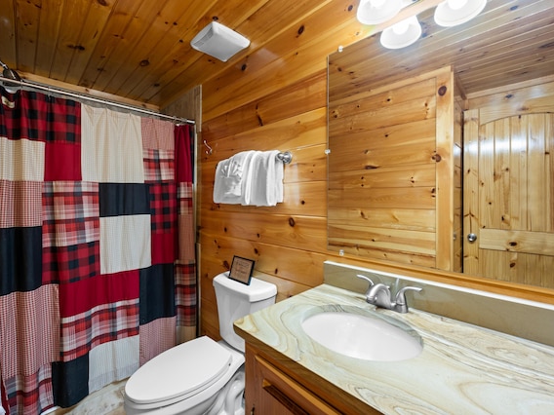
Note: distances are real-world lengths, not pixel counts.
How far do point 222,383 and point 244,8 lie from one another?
5.87 feet

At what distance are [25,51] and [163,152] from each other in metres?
0.99

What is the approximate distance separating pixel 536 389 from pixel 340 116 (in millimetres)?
1013

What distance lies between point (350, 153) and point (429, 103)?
33cm

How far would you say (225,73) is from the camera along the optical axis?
177 cm

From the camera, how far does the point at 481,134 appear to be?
2.57 feet

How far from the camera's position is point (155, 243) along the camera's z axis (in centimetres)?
187

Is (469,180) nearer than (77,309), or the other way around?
(469,180)

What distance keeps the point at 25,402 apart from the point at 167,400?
3.20ft

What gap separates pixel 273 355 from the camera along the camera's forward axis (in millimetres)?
682

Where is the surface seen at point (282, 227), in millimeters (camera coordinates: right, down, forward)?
(29, 107, 1408)

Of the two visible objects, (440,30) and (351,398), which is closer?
(351,398)

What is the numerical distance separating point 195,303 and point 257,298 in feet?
2.97

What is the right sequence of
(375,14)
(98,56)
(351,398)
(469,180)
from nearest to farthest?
(351,398) < (469,180) < (375,14) < (98,56)

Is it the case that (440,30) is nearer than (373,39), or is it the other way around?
(440,30)

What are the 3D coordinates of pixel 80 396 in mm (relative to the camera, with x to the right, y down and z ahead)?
(-1148, 1103, 1562)

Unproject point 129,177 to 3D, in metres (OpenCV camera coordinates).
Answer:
(-0.97, -0.20, 1.75)

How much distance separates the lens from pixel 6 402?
1.36 meters

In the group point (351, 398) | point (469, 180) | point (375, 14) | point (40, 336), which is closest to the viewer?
point (351, 398)

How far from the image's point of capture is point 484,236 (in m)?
0.80

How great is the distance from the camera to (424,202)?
0.91 metres

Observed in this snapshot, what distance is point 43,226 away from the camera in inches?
57.9

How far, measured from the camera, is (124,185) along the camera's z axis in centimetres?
173
